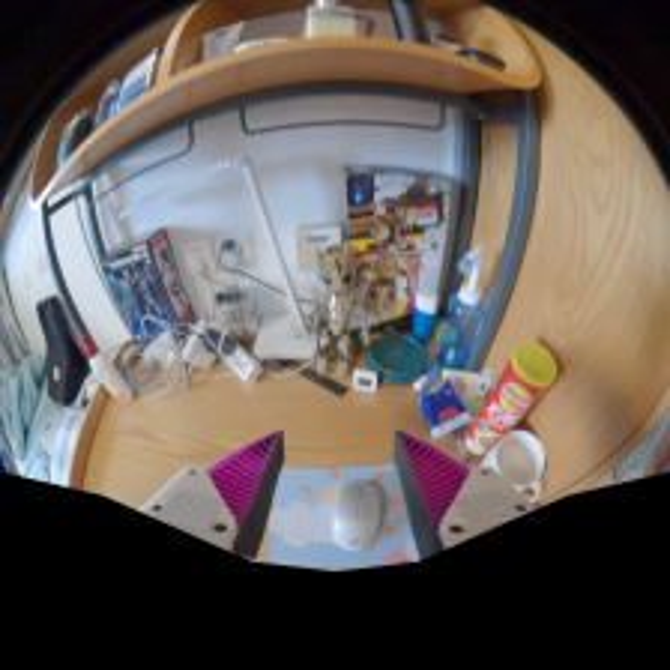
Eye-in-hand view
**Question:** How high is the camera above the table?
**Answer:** ~41.1 cm

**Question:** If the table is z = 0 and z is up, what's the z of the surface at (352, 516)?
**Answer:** ~5.3 cm

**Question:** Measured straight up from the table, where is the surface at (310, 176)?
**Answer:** ~35.0 cm

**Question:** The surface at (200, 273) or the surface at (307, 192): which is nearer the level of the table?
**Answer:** the surface at (200, 273)

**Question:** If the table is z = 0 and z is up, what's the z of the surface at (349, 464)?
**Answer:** ~0.0 cm

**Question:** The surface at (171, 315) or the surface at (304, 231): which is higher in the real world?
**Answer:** the surface at (304, 231)

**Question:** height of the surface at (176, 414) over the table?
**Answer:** ~0.0 cm

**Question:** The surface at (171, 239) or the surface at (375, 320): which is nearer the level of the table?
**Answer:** the surface at (375, 320)

